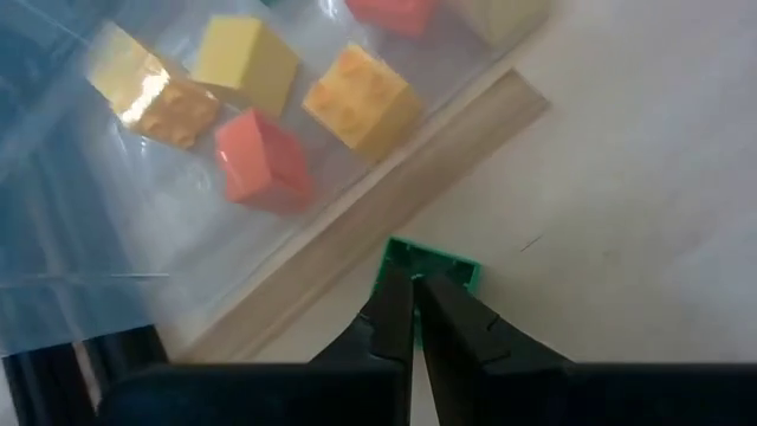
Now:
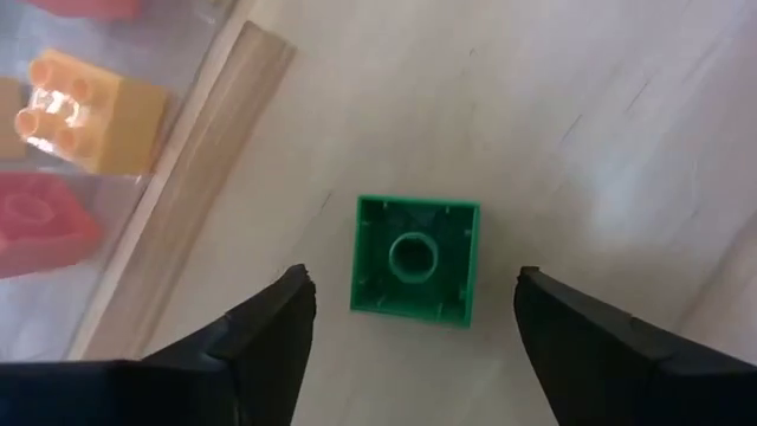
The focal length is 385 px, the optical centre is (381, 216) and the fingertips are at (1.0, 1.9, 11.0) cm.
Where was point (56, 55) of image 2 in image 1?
[362, 51]
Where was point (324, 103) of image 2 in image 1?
[560, 158]
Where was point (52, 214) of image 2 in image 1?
[290, 169]
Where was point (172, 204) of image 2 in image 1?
[382, 197]
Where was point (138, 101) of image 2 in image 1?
[404, 105]
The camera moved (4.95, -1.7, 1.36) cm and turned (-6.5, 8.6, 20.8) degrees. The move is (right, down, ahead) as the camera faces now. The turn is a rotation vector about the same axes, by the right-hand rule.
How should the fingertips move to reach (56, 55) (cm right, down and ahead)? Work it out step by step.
In image 1: (362, 51)
Lens distortion: small
Without the rotation = (362, 51) rotated by (6.5, -8.6, -20.8) degrees = (230, 21)
Shift in x = 230 - 56 = 174 px
Pixels from centre = 230 - 381 = -151 px
Depth = (focal length * move right - pixels from centre * move ahead) / shift = (385 * 4.95 - (-151) * 1.36) / 174 = (1905.75 - (-205.36)) / 174 = 2111.11 / 174 = 12.1 cm
Right of the camera: about -10.4 cm
Down from the camera: about -5.2 cm
Offset = (right, down, depth) - fingertips = (-10.4, -5.2, 12.1) - (1.0, 1.9, 11.0) = (-11.4, -7.1, 1.1) cm
Between the fingers? no
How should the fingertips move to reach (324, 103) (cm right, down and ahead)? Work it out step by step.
In image 1: (560, 158)
Lens distortion: small
Without the rotation = (560, 158) rotated by (6.5, -8.6, -20.8) degrees = (461, 68)
Shift in x = 461 - 324 = 137 px
Pixels from centre = 461 - 381 = 80 px
Depth = (focal length * move right - pixels from centre * move ahead) / shift = (385 * 4.95 - 80 * 1.36) / 137 = (1905.75 - 108.8) / 137 = 1796.95 / 137 = 13.1 cm
Right of the camera = (x - centre x) * depth / focal length = (324 - 381) * 13.1 / 385 = -1.9 cm
Down from the camera = (y - centre y) * depth / focal length = (103 - 216) * 13.1 / 385 = -3.8 cm
Offset = (right, down, depth) - fingertips = (-1.9, -3.8, 13.1) - (1.0, 1.9, 11.0) = (-2.9, -5.7, 2.1) cm
Between the fingers? no
